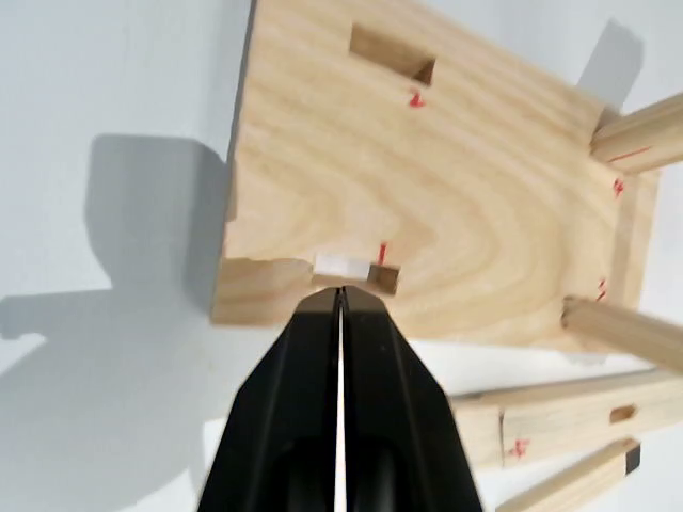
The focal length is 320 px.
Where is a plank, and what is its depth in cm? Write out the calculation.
Position in the image: (421, 141)
Edge pixels: (428, 337), (452, 23)
Size in pixels = √((452 - 428)² + (337 - 23)²) = 315 px
Real size ≈ 13.4 cm
Distance from the camera = focal length × real size / size in pixels = 320 × 13.4 / 315 = 13.6 cm
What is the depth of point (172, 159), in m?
0.113
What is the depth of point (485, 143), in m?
0.147
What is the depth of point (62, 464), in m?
0.109
